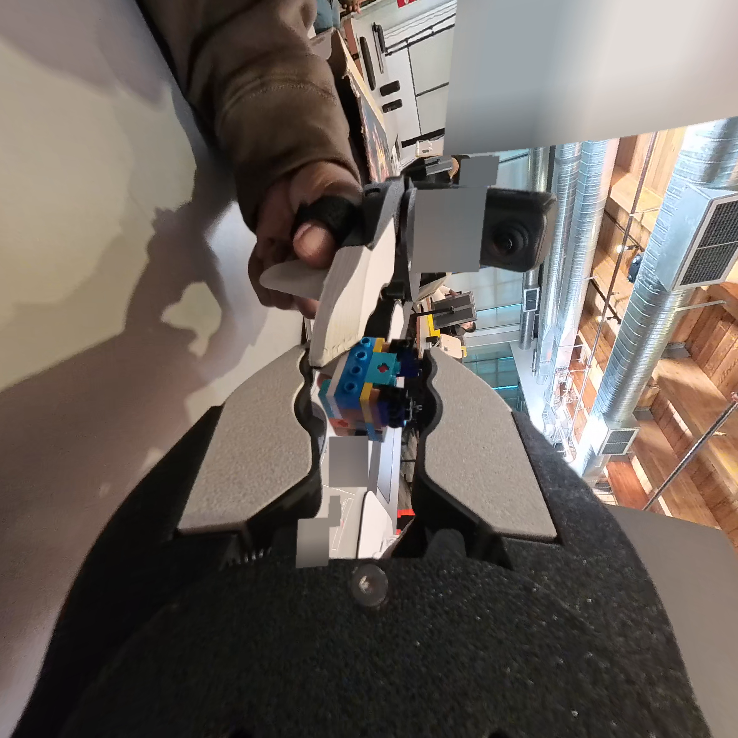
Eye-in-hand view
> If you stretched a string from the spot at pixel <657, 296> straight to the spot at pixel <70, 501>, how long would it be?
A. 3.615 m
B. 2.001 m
A.
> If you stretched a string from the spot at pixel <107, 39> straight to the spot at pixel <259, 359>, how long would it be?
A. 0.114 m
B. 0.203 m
B.
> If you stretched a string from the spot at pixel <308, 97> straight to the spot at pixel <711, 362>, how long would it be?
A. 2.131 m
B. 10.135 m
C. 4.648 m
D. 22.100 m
C.
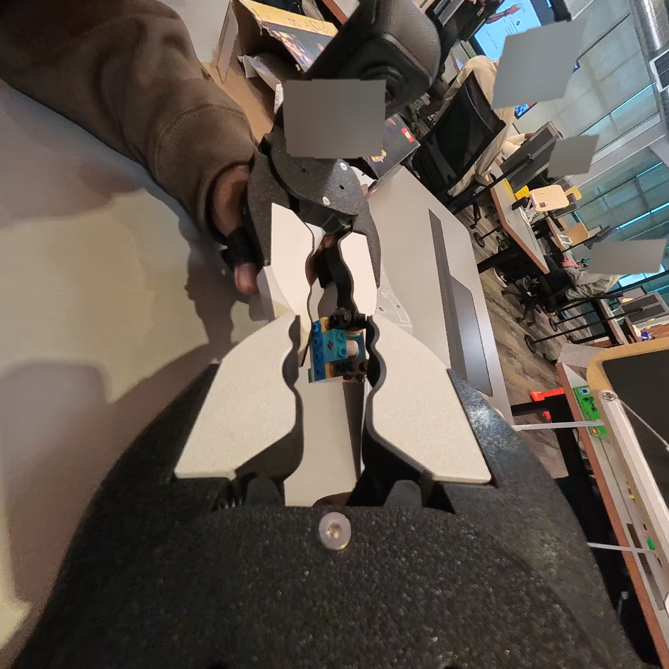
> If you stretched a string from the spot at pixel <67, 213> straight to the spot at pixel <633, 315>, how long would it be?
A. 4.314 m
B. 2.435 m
A.
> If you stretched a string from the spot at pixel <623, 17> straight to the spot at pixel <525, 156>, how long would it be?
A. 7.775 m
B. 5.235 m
B.
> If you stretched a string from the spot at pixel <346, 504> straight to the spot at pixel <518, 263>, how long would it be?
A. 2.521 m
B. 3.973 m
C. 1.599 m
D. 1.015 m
B.
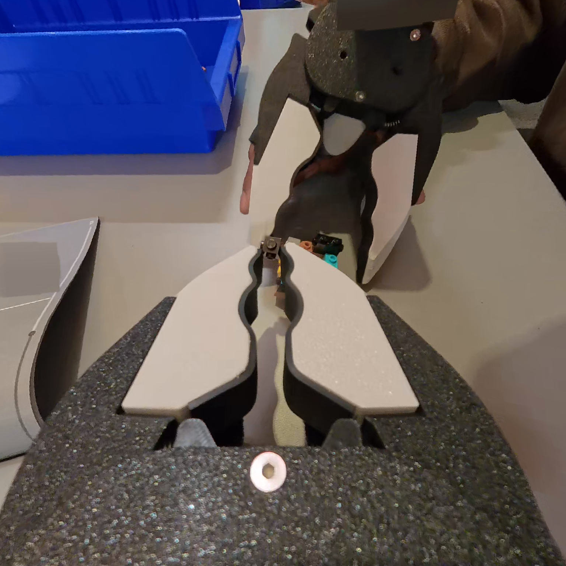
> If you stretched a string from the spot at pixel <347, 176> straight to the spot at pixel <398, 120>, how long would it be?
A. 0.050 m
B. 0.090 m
B.
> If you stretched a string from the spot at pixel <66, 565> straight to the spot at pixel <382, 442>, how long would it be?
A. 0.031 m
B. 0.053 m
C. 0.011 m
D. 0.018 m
B.
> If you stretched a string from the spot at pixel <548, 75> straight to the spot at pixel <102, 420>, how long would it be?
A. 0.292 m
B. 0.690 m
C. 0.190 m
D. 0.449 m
D.
